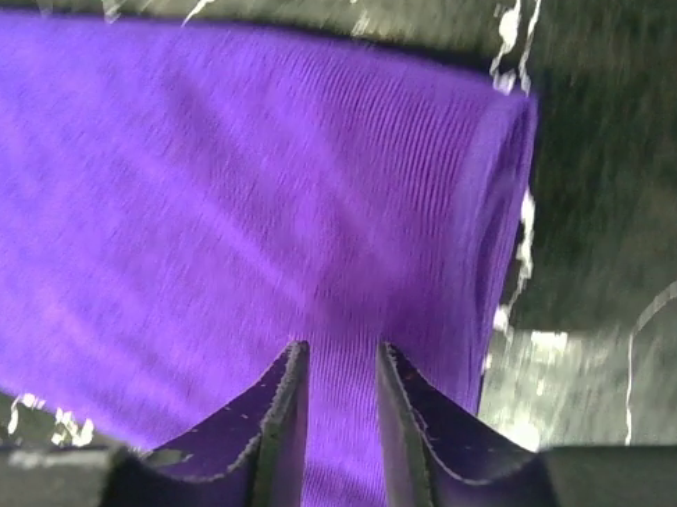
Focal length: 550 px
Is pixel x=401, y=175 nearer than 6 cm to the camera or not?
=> nope
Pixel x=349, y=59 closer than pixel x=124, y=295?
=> yep
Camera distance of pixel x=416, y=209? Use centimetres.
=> It's roughly 13.5 cm from the lens.
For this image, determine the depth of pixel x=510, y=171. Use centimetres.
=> Close to 12.4 cm.
